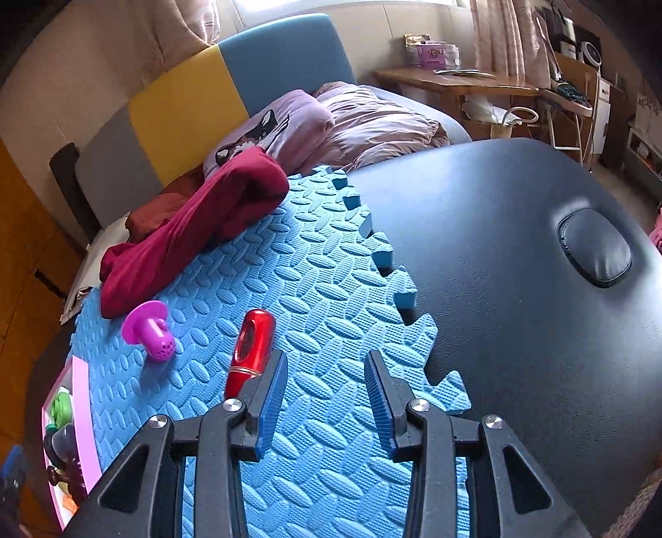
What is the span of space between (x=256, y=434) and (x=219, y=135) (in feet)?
2.844

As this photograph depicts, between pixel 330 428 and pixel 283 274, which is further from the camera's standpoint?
pixel 283 274

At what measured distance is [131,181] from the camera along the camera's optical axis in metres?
0.665

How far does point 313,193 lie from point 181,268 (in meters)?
0.182

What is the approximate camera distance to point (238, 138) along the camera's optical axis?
579 mm

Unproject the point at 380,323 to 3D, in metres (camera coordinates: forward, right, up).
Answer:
(0.176, 0.039, -0.025)

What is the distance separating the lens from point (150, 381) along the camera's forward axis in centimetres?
19.6

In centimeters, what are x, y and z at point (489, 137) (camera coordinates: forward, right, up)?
(61.9, 56.3, 51.9)

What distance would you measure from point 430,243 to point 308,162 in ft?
1.046

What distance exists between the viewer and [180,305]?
24.3cm

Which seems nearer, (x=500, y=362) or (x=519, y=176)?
(x=500, y=362)

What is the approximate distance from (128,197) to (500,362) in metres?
1.098

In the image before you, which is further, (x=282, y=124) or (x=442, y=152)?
(x=282, y=124)

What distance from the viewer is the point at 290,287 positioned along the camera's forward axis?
0.708 feet

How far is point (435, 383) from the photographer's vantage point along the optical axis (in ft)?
0.469

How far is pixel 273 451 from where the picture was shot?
0.140 metres

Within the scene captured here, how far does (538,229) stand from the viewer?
0.636ft

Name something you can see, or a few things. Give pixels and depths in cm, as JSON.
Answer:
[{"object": "dark padded worktop", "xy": [497, 248], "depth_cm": 18.8}, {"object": "blue interlocking foam mat", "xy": [323, 289], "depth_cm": 20.5}, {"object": "glossy red metal capsule-shaped cylinder", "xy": [251, 352], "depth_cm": 16.5}]
